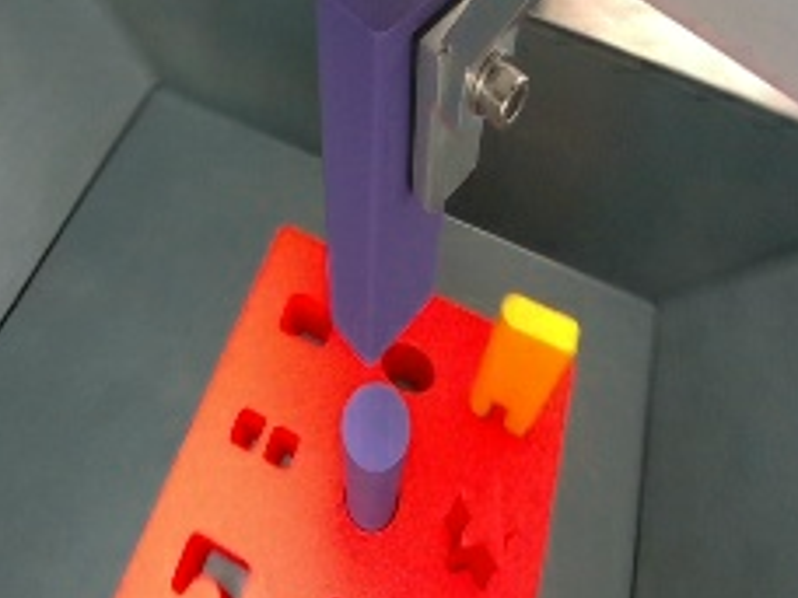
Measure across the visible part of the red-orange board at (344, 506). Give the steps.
Actual size ≈ 22.8 cm
Opposite edges: (189, 438), (538, 592)
Apparent size = √((538 − 189)² + (592 − 438)²) = 381 px
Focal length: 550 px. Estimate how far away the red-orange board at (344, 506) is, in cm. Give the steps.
Depth = focal length × actual size ÷ apparent size = 550 × 22.8 ÷ 381 = 32.9 cm
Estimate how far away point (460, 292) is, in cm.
46.0
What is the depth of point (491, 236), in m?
0.48
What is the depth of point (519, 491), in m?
0.35
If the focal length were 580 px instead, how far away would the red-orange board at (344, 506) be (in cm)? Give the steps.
Depth = focal length × actual size ÷ apparent size = 580 × 22.8 ÷ 381 = 34.7 cm
